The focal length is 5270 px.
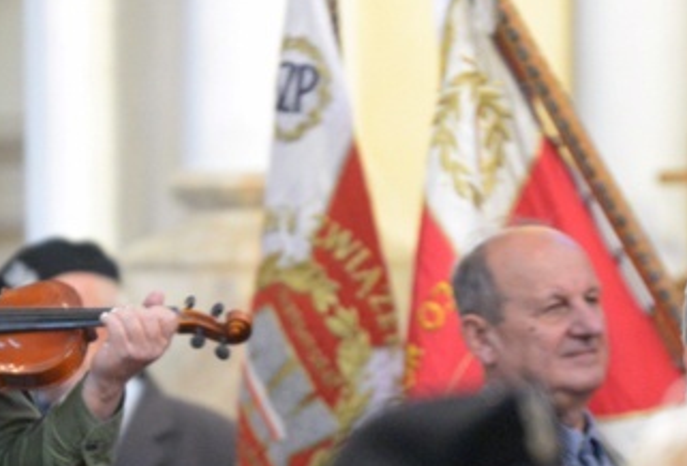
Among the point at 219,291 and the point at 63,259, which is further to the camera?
the point at 219,291

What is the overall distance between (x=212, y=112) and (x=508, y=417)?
33.2ft

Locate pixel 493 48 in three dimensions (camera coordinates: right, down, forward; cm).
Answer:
(32, -40, 1144)

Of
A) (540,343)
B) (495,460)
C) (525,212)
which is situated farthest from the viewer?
(525,212)

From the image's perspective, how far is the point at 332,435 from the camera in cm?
1126

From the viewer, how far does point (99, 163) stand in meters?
15.6

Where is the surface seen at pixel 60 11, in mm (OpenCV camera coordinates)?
(-837, -656, 15614)

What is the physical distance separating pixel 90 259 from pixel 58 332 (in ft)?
10.5

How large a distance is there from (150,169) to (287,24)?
4.36m

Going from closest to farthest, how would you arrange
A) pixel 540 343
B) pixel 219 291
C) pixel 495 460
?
pixel 495 460, pixel 540 343, pixel 219 291

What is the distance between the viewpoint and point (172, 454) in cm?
1173

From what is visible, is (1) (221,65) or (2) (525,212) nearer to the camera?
(2) (525,212)

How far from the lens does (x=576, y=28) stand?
615 inches

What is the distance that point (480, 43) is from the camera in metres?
11.4

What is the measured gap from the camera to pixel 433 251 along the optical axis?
37.3ft

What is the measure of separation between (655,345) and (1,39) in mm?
7890

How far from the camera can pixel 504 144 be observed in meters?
11.3

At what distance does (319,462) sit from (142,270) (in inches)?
130

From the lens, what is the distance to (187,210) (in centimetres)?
1478

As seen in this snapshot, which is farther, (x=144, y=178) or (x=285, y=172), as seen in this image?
(x=144, y=178)

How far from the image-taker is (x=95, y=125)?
15550mm

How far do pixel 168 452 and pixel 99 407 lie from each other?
3.40 metres

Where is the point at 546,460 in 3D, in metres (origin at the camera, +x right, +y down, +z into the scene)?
(0.17, 0.19, 4.42)
